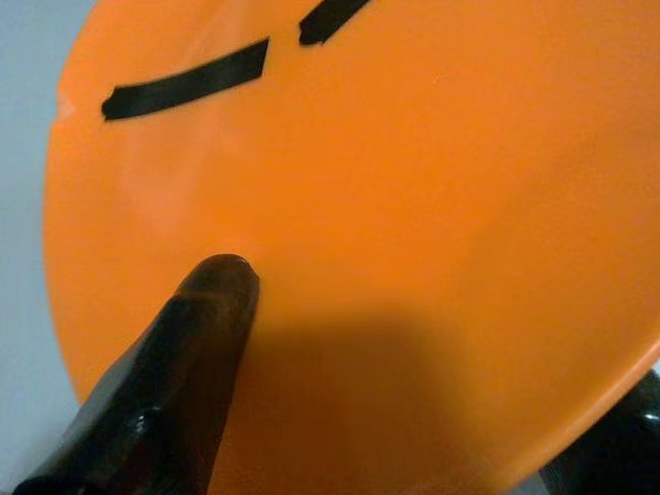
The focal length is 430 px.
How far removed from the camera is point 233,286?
0.273ft

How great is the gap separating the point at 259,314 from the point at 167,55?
0.374 feet

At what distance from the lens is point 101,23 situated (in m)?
0.169

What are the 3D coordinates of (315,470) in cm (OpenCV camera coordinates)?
(-0.2, 3.9, 7.4)

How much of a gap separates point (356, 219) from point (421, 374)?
0.123 feet

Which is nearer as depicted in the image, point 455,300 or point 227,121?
point 455,300

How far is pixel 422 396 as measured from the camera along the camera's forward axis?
0.239 ft

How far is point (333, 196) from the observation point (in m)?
0.102

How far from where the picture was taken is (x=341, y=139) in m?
0.107

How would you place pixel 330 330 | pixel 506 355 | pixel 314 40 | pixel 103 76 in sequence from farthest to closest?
pixel 103 76
pixel 314 40
pixel 330 330
pixel 506 355

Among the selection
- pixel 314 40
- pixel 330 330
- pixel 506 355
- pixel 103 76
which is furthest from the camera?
pixel 103 76

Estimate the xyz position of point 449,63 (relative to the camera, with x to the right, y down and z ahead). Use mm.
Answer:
(27, -42, 95)

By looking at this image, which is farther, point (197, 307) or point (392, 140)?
point (392, 140)

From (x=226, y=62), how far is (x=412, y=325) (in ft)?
0.358

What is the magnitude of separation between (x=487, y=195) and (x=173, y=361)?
6.2 centimetres

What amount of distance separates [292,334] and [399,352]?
2.4 cm

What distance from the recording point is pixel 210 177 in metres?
0.125

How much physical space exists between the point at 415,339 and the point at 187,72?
0.125 metres

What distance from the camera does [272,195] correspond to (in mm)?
111

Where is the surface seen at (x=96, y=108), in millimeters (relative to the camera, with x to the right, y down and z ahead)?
(-90, -54, 164)

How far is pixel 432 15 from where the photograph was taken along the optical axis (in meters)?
0.100

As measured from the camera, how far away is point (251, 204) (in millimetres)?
114

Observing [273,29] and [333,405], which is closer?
[333,405]
